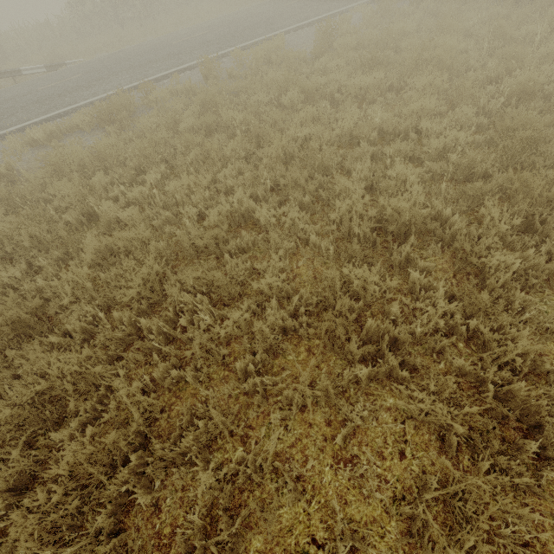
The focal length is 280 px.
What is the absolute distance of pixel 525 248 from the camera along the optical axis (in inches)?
133

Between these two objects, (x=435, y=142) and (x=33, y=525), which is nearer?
(x=33, y=525)

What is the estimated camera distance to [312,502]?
7.54 feet

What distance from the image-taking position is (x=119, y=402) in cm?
310

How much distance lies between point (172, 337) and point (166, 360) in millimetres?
299

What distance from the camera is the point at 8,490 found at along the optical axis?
2592 millimetres

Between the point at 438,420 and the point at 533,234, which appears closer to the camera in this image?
the point at 438,420

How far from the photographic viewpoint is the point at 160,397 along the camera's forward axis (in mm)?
3057

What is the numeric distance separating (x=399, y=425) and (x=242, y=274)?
2436 mm

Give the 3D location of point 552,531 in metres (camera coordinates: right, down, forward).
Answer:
(1.97, 1.82, 1.98)

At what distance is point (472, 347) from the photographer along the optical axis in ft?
9.30

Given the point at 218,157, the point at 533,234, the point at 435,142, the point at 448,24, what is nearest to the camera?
the point at 533,234

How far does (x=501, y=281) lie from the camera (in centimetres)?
290

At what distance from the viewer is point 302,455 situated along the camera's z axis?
251 centimetres

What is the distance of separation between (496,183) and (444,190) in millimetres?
577

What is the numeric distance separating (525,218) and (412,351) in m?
2.34

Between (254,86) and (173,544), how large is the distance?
8510mm

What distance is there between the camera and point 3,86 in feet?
45.6

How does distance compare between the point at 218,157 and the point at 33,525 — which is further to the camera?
the point at 218,157

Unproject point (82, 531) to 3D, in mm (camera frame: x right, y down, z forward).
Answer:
(-1711, 2237, 2439)

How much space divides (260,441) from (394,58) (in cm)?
914

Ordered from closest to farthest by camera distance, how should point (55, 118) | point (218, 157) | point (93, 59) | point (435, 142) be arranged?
point (435, 142)
point (218, 157)
point (55, 118)
point (93, 59)

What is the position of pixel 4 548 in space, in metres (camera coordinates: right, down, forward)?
(-2.33, 2.32, 2.37)
